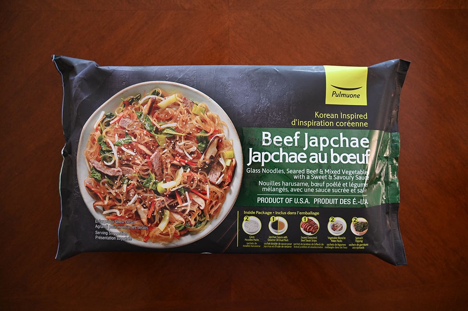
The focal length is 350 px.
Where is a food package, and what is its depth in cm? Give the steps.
Position in the image: (232, 159)
Endpoints: (63, 156), (397, 161)
Apparent size = √((397 - 63)² + (161 - 156)²) = 334 px
True size ≈ 35.3 cm
Distance from the camera = focal length · true size / apparent size = 350 · 35.3 / 334 = 37.0 cm
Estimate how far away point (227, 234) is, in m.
0.375
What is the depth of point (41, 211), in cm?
41.9
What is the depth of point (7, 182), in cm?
41.9
